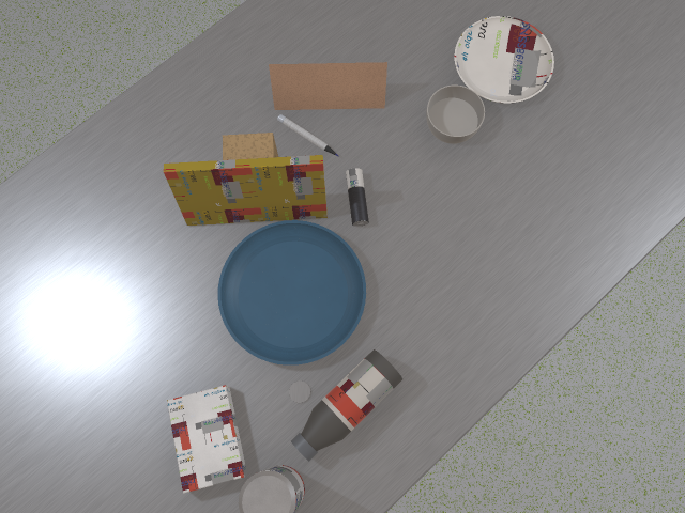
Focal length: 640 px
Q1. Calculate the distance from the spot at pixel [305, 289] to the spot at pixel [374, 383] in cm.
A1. Roughly 14.7 centimeters

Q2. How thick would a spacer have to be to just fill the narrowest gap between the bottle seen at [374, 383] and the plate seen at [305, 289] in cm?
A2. Roughly 2.9 centimeters

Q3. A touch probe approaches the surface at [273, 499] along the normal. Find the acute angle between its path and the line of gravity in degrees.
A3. Roughly 0 degrees

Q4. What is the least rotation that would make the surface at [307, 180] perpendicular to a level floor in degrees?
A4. Roughly 13 degrees

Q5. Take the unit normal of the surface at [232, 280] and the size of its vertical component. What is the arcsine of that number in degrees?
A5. Roughly 55 degrees

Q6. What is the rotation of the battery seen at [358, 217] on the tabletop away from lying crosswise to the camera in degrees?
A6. Roughly 83 degrees

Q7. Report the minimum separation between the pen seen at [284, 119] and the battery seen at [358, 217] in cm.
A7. Roughly 2.6 centimeters

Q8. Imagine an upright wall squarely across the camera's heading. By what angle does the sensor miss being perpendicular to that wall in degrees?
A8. Roughly 16 degrees

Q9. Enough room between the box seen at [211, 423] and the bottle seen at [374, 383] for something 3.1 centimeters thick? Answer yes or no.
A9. Yes

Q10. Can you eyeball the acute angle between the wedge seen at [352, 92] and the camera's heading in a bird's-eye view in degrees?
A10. Roughly 90 degrees

